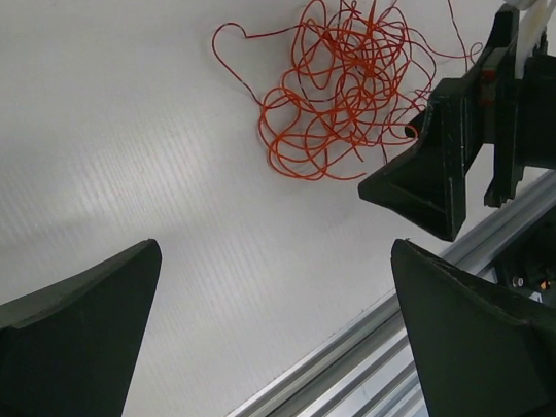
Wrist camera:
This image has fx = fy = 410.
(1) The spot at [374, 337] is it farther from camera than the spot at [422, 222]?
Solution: yes
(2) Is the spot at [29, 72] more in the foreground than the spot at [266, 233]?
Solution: yes
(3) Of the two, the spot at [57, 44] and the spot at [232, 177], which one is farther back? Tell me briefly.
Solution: the spot at [232, 177]
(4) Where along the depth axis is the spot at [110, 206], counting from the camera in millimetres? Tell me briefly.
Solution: I'd estimate 259 mm.
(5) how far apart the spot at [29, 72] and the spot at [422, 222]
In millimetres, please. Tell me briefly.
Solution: I get 261 mm.
